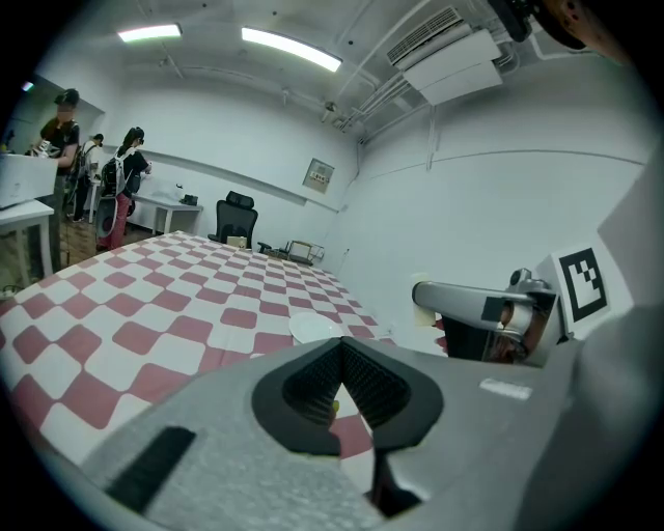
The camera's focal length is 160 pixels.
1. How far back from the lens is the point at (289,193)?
8.7 feet.
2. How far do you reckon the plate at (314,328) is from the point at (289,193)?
9.1 feet.
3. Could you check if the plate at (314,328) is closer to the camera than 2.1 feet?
Yep.
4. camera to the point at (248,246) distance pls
5.9 feet.
